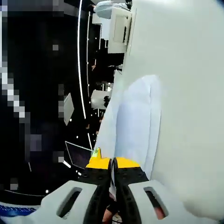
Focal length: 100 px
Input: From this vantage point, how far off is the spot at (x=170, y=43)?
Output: about 6.3 centimetres
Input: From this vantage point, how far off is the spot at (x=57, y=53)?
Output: about 250.6 centimetres
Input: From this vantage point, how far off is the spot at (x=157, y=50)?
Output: about 9.5 centimetres
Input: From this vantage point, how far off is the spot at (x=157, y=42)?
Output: about 9.3 centimetres
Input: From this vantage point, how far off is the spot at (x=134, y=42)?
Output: about 28.8 centimetres
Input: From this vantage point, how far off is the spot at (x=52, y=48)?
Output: about 217.1 centimetres
